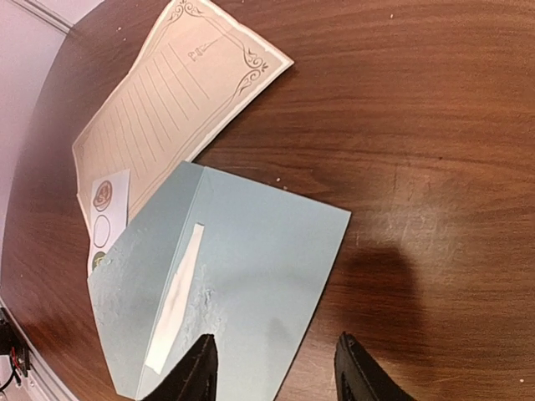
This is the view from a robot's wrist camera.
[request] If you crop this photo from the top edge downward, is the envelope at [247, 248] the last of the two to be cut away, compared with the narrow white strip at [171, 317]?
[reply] no
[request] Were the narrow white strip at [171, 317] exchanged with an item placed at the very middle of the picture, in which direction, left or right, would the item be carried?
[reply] left
